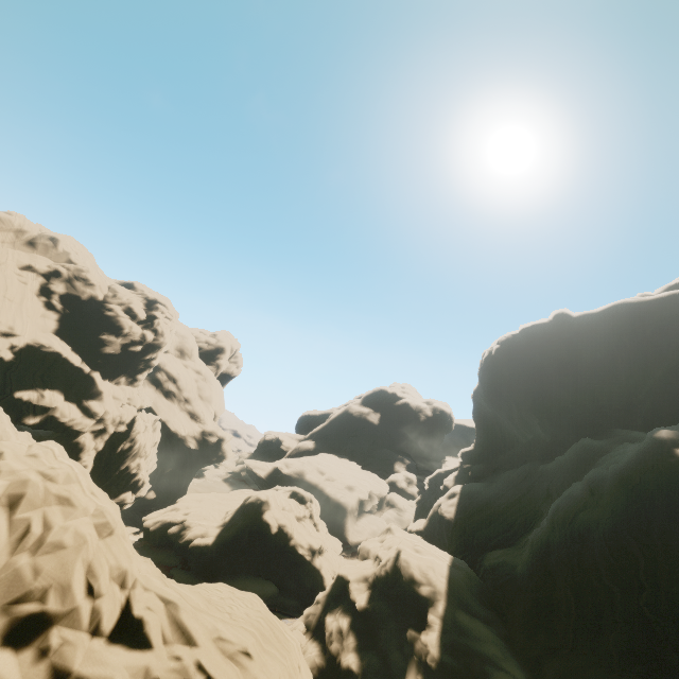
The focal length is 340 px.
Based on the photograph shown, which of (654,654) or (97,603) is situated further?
(654,654)

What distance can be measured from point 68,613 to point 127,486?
2037 inches

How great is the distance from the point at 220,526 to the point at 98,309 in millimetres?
39007

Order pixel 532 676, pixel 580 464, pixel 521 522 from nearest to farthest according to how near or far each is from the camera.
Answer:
pixel 532 676
pixel 580 464
pixel 521 522

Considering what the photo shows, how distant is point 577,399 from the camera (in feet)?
147

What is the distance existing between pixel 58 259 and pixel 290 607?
61000 millimetres

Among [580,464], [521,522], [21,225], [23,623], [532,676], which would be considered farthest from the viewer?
[21,225]

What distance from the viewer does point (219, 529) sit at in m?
43.0

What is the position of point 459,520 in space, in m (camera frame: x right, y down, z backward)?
(15.55, 23.36, -43.84)

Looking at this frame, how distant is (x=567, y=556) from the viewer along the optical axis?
86.7 feet

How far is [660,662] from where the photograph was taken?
2103cm

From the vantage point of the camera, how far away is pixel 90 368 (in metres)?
49.7

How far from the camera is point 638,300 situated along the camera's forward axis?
137 feet

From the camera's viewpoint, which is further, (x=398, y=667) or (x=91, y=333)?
(x=91, y=333)

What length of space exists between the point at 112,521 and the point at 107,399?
4519 cm

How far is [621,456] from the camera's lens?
29.5m

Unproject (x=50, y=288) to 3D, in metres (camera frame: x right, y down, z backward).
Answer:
(-42.68, -7.60, -50.12)

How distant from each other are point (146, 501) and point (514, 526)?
61593mm

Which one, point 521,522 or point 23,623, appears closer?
point 23,623

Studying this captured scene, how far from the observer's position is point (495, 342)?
189 ft

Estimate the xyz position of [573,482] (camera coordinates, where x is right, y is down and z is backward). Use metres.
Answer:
(23.94, 14.61, -34.75)

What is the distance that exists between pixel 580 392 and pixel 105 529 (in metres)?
51.3

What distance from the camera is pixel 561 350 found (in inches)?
1876
